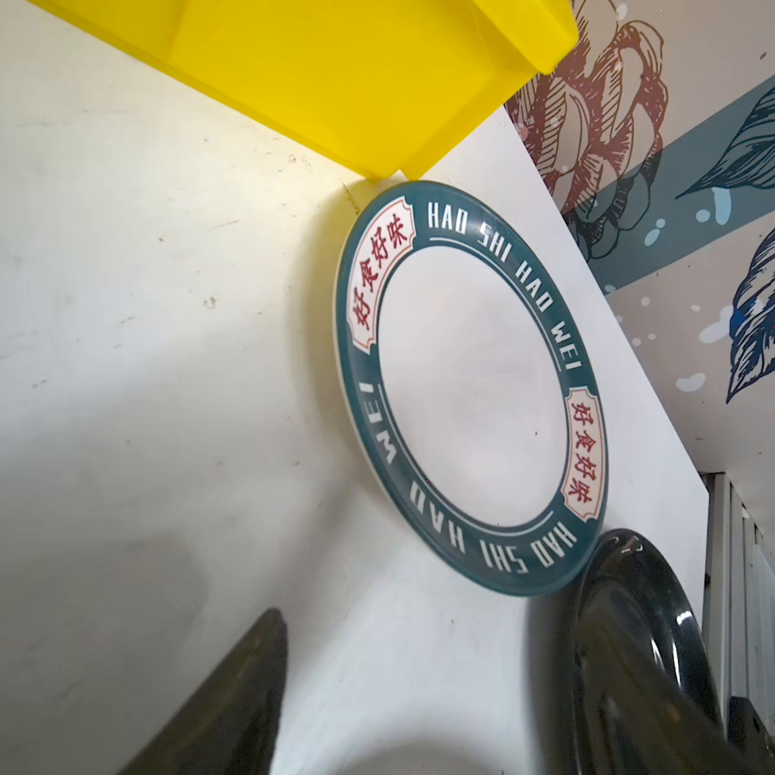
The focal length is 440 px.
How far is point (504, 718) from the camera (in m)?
0.166
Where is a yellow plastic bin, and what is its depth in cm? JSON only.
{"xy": [376, 79], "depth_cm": 16.1}
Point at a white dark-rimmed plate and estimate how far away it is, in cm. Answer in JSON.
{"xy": [428, 230], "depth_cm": 21.1}
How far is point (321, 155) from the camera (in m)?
0.192
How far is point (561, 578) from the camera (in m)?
0.189
